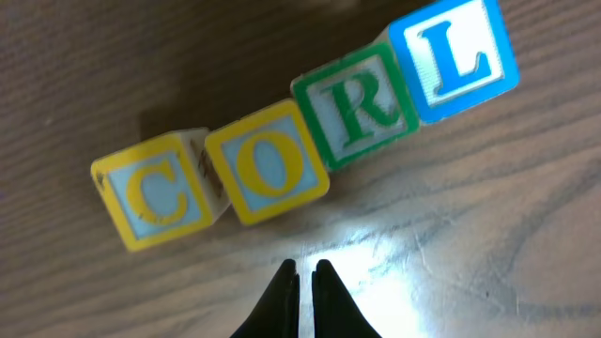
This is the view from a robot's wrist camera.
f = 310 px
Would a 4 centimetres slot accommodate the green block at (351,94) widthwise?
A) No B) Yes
B)
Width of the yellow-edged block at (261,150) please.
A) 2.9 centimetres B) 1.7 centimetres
A)
